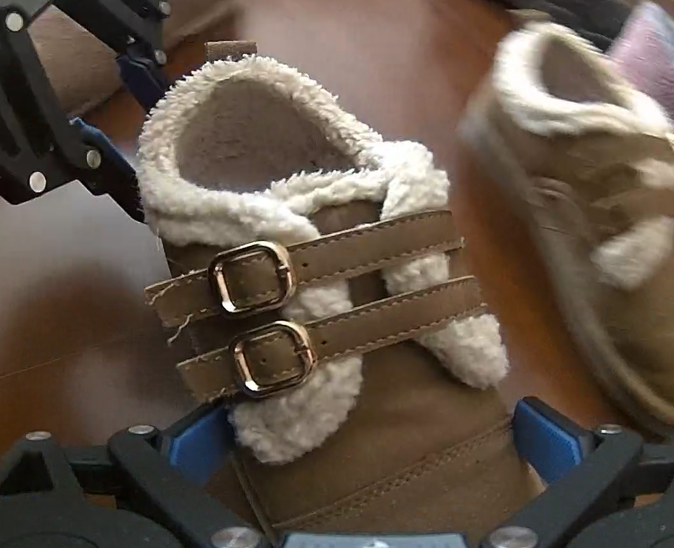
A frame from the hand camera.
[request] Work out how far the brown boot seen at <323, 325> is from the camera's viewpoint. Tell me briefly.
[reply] I'd estimate 10.4 centimetres.
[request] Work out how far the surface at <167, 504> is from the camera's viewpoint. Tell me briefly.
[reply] I'd estimate 6.7 centimetres.
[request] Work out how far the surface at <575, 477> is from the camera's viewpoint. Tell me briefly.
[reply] I'd estimate 6.9 centimetres.
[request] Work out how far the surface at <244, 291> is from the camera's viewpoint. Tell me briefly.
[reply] I'd estimate 10.1 centimetres.
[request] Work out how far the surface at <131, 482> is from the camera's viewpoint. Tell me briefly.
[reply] I'd estimate 7.5 centimetres.
